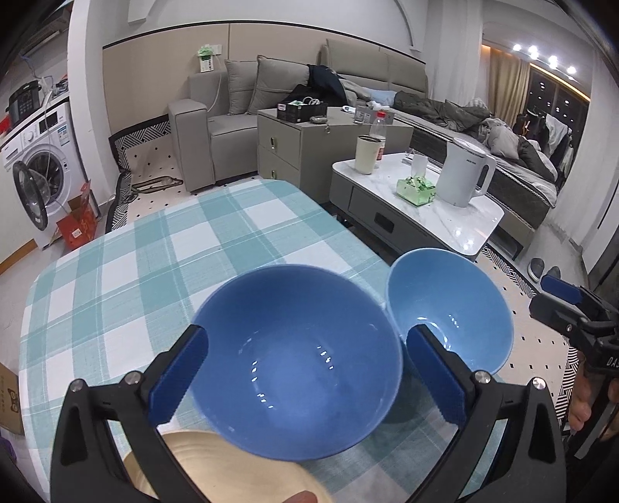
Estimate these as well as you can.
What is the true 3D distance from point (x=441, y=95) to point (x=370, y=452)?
~146.1 inches.

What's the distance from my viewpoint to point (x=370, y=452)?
~6.8 inches.

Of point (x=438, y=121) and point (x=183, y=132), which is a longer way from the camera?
Point (x=438, y=121).

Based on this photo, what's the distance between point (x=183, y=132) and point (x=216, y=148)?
~9.1 inches.

